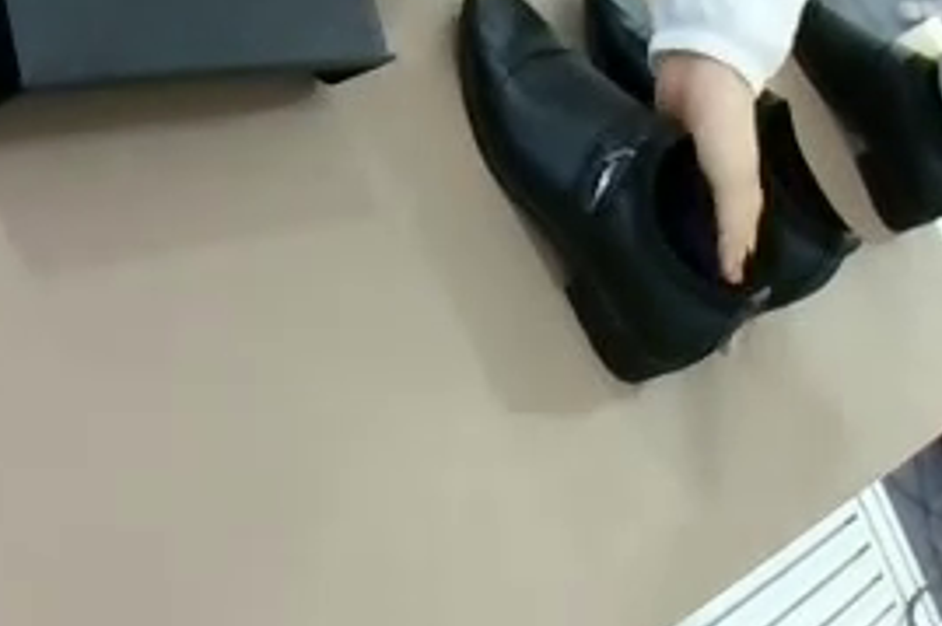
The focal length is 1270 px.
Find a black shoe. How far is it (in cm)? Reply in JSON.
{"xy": [586, 159], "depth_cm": 71.3}
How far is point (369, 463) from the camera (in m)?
0.63
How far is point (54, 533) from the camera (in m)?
0.53
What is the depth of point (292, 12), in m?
0.60
